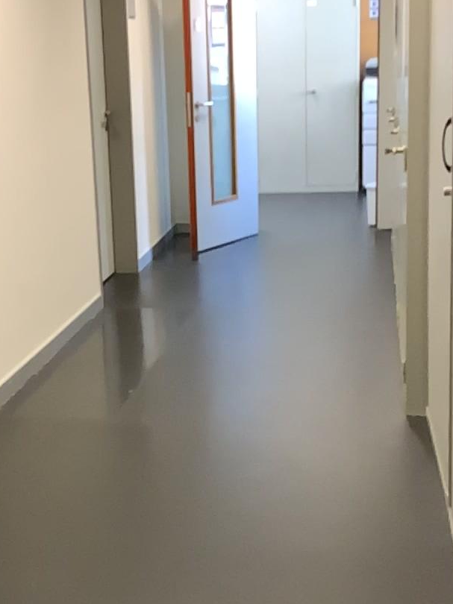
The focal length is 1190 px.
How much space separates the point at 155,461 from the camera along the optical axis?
13.1ft

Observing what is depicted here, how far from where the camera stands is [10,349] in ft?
15.9

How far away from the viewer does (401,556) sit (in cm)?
321

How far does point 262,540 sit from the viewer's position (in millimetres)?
3350

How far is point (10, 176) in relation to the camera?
4.82m
